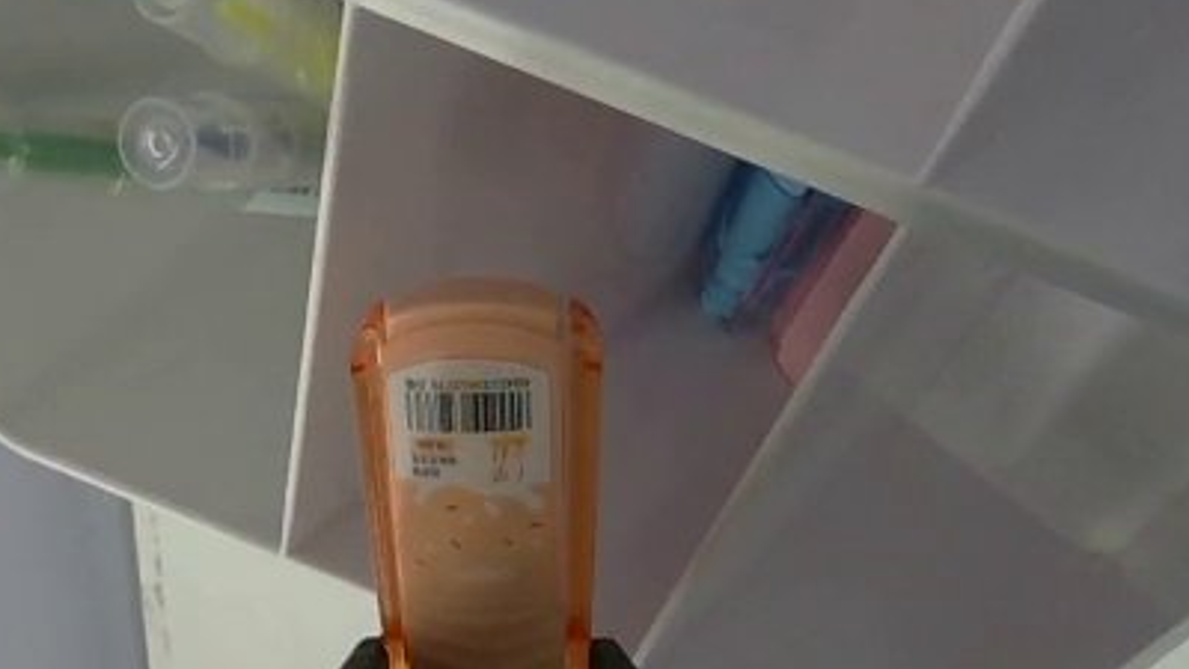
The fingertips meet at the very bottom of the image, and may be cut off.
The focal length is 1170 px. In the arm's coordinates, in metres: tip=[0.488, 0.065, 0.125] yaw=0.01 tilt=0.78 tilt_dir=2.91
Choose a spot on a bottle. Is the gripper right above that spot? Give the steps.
Bottle: at (480, 370)
Where the gripper would land: (906, 326)
Offset right in the picture ≈ 0.005 m (as if seen from straight overhead; perspective puts the point's pixel left of the landing spot)
Offset up in the picture ≈ 0.048 m (as if seen from straight overhead; perspective puts the point's pixel below the landing spot)
Picture right, in the arm's axes = (cos(yaw), sin(yaw)) = (cos(0.01), sin(0.01)) = (1.000, 0.010)
Picture up, in the arm's axes = (-sin(yaw), cos(yaw)) = (-0.010, 1.000)
Move = offset right × picture right + offset up × picture up = 0.005 × (1.000, 0.010) + 0.048 × (-0.010, 1.000) = (0.005, 0.048) m
Goal = tip + move = (0.488, 0.065) + (0.005, 0.048) = (0.493, 0.113) m
Length of the move = √(0.005² + 0.048²) = 0.048 m
Lined up (within 0.02 m)? 0.048 ≥ 0.02, so no
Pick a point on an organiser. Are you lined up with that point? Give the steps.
Organiser: at (1089, 28)
Where the gripper would land: (906, 326)
Offset right in the picture ≈ 0.036 m
Offset up in the picture ≈ 0.076 m
Picture right, in the arm's axes = (cos(yaw), sin(yaw)) = (cos(0.01), sin(0.01)) = (1.000, 0.010)
Picture up, in the arm's axes = (-sin(yaw), cos(yaw)) = (-0.010, 1.000)
Move = offset right × picture right + offset up × picture up = 0.036 × (1.000, 0.010) + 0.076 × (-0.010, 1.000) = (0.035, 0.076) m
Goal = tip + move = (0.488, 0.065) + (0.035, 0.076) = (0.523, 0.141) m
Length of the move = √(0.035² + 0.076²) = 0.084 m
Lined up (within 0.02 m)? 0.084 ≥ 0.02, so no
